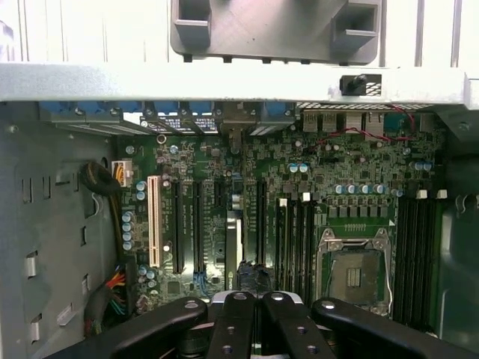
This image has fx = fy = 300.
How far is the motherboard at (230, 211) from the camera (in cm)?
29.9
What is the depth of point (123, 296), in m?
0.267
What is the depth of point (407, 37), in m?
0.304
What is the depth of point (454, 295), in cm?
28.7
